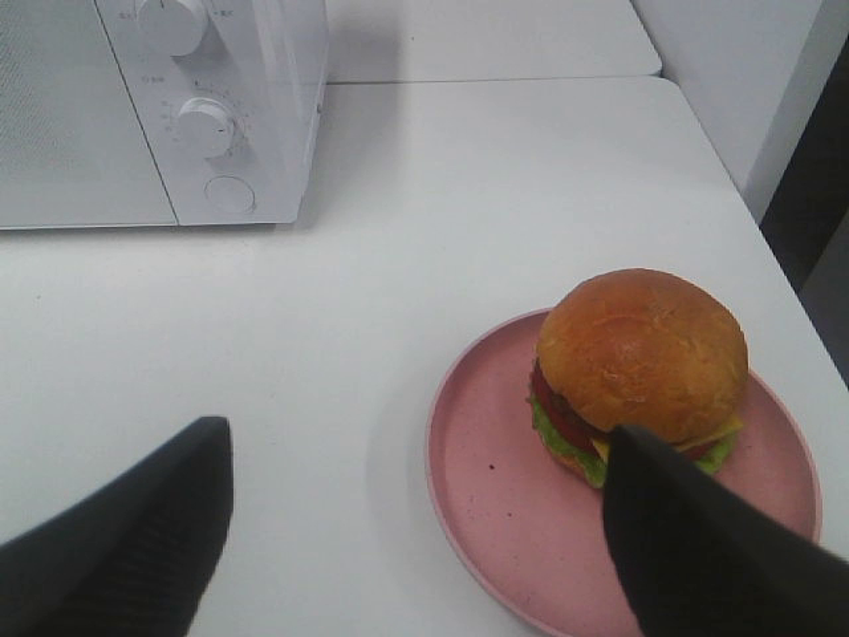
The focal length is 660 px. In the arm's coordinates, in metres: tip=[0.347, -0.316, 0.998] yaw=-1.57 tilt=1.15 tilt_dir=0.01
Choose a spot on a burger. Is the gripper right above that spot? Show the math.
Burger: pixel (640, 365)
Spot straight below the gripper: below the image
Gap right in the image ≈ 0.107 m
Gap up in the image ≈ 0.139 m
Image right, in the arm's axes = (cos(yaw), sin(yaw)) = (cos(-1.57), sin(-1.57)) = (0.001, -1.000)
Image up, in the arm's axes = (-sin(yaw), cos(yaw)) = (1.000, 0.001)
Move = gap right · image right + gap up · image up = 0.107 · (0.001, -1.000) + 0.139 · (1.000, 0.001) = (0.139, -0.107) m
Goal = tip + move = (0.347, -0.316) + (0.139, -0.107) = (0.486, -0.423) m
Length of the move = √(0.139² + (-0.107)²) = 0.175 m
Lined up (within 0.02 m)? 0.175 ≥ 0.02, so no
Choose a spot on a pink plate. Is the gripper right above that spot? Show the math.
Pink plate: pixel (498, 485)
Spot straight below the gripper: below the image
Gap right in the image ≈ 0.044 m
Gap up in the image ≈ 0.124 m
Image right, in the arm's axes = (cos(yaw), sin(yaw)) = (cos(-1.57), sin(-1.57)) = (0.001, -1.000)
Image up, in the arm's axes = (-sin(yaw), cos(yaw)) = (1.000, 0.001)
Move = gap right · image right + gap up · image up = 0.044 · (0.001, -1.000) + 0.124 · (1.000, 0.001) = (0.124, -0.044) m
Goal = tip + move = (0.347, -0.316) + (0.124, -0.044) = (0.471, -0.360) m
Length of the move = √(0.124² + (-0.044)²) = 0.132 m
Lined up (within 0.02 m)? 0.132 ≥ 0.02, so no
